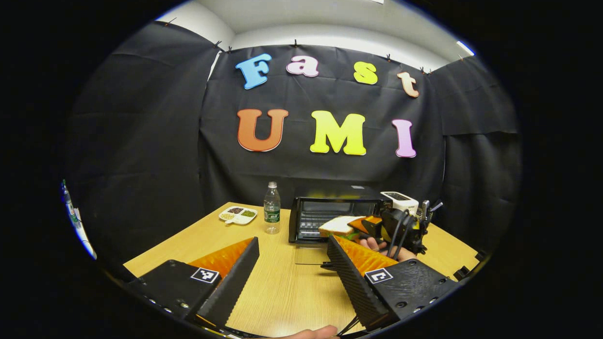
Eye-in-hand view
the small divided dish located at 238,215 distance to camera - 24.3 in
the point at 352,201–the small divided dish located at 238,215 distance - 19.0 in
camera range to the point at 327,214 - 25.1 in
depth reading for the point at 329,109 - 35.1 in
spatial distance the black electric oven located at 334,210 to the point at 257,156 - 21.4 in
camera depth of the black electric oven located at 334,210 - 26.3 in
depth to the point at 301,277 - 11.9 in
